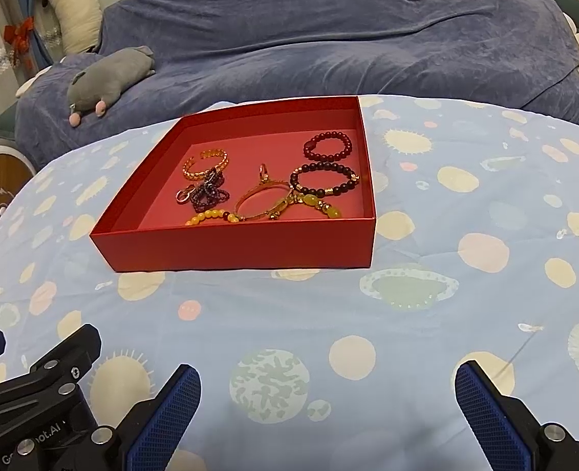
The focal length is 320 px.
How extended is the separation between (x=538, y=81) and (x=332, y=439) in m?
1.205

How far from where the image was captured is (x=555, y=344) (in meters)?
0.157

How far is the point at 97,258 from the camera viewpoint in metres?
0.301

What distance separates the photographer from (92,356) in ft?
0.442

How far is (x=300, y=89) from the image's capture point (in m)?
0.873

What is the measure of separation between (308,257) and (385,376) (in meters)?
0.102

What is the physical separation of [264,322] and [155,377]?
91mm

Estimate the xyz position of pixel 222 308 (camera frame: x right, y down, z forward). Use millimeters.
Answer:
(-51, 53, 231)

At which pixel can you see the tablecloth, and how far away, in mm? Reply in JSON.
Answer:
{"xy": [429, 293], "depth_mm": 211}

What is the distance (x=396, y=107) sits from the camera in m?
0.451

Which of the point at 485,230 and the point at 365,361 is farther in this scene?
the point at 485,230

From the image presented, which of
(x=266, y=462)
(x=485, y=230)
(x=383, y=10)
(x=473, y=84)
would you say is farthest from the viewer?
(x=383, y=10)

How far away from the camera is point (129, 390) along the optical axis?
191 millimetres

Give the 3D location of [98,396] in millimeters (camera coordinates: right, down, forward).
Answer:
(-153, 115, 189)

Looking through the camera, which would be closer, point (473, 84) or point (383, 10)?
point (473, 84)

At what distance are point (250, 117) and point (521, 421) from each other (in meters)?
0.424

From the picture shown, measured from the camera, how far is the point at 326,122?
0.400 m

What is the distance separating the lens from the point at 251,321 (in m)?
0.219
